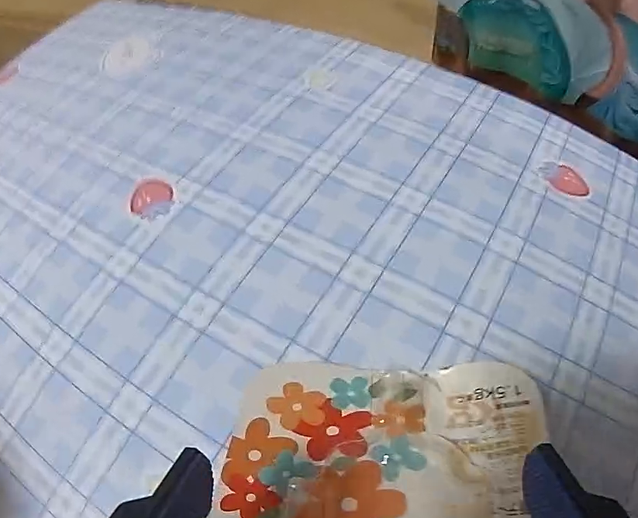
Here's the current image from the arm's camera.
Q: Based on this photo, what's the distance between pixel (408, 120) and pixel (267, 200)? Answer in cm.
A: 9.8 cm
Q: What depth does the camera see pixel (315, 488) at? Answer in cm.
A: 13.7 cm
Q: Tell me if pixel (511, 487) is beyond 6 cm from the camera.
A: yes
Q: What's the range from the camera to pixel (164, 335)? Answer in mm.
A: 195 mm
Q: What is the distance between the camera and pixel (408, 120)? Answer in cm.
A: 26.8 cm
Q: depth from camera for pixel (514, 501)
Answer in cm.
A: 12.2 cm
